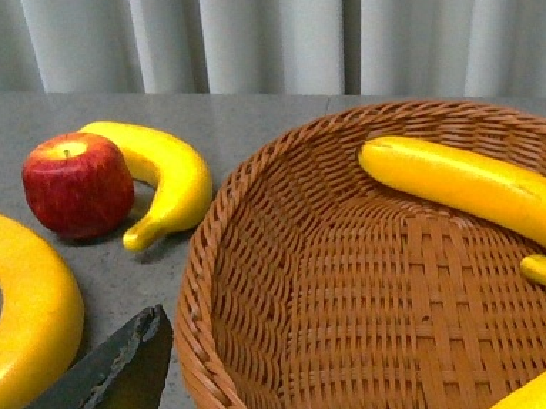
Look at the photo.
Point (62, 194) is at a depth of 0.378 m.
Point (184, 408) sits 0.281 m from the camera.
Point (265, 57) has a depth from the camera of 0.655 m.
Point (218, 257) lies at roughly 0.283 m from the camera.
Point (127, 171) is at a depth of 0.414 m.
